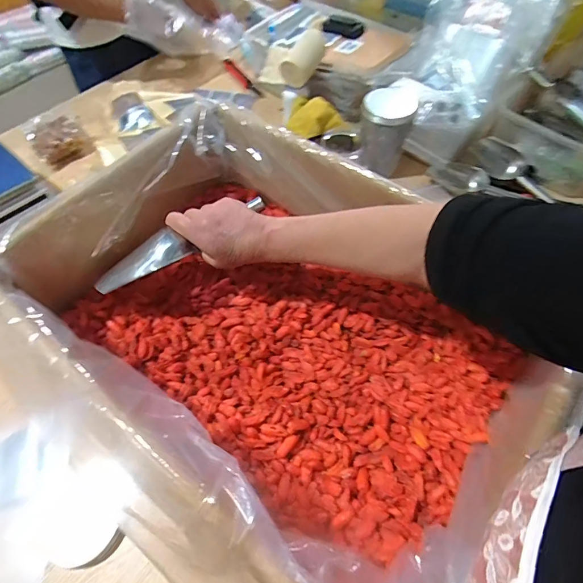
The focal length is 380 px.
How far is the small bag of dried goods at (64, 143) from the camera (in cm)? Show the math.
Edges: (35, 154), (81, 127)
Physical size ≈ 12.6 cm
Apparent size = √((81 − 35)² + (154 − 127)²) = 53 px
Depth = focal length × physical size / apparent size = 380 × 12.6 / 53 = 90.3 cm
